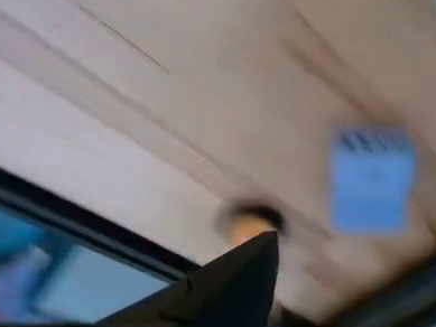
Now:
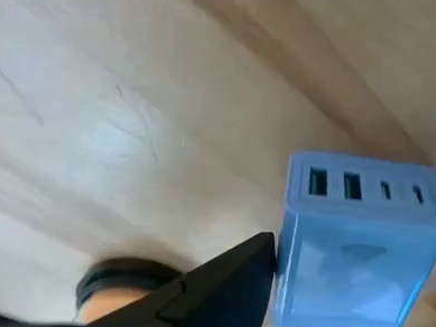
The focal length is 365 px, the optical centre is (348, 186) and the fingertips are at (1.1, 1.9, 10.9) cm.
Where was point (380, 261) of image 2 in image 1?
[378, 180]
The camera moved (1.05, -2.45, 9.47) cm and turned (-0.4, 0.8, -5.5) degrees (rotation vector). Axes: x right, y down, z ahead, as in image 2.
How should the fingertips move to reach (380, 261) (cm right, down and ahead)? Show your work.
Same point in image 1: (378, 180)
Lens distortion: small
With the camera's turn undone = (378, 180) rotated by (0.4, -0.8, 5.5) degrees = (373, 180)
Parallax in y = 180 - 261 = -81 px
Pixels from centre = 180 - 186 = -6 px
Depth = (focal length · move down - pixels from centre · move ahead) / parallax = (365 · (-2.45) - (-6) · 9.47) / (-81) = (-894.25 - (-56.82)) / (-81) = -837.43 / (-81) = 10.3 cm
Right of the camera = (x - centre x) · depth / focal length = (380 - 348) · 10.3 / 365 = 0.9 cm
Down from the camera = (y - centre y) · depth / focal length = (261 - 186) · 10.3 / 365 = 2.1 cm
From the fingertips = (right, down, depth) - fingertips = (0.9, 2.1, 10.3) - (1.1, 1.9, 10.9) = (-0.2, 0.2, -0.6) cm
Between the fingers? yes
